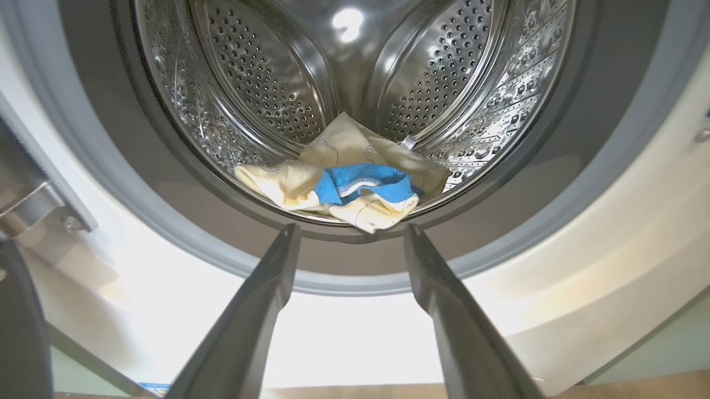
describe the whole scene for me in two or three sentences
the camera looks into the open round door of a white front-loading machine with a shiny, perforated metal drum. a small bundle of cream and bright blue cloth sits at the bottom of the drum. two dark gripper fingers point toward it from the lower edge, and part of the open door shows on the left.
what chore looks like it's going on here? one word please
laundry
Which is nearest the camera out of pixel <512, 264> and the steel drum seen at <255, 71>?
pixel <512, 264>
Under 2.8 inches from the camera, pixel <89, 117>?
no
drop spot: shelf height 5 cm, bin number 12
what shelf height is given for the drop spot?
5 cm
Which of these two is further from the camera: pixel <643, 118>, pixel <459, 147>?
pixel <459, 147>
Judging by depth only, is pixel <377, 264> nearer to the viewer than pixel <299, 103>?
yes
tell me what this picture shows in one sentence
a two-fingered gripper is reaching toward the open door of a front-loading washer or dryer with a bit of cream and blue fabric inside.
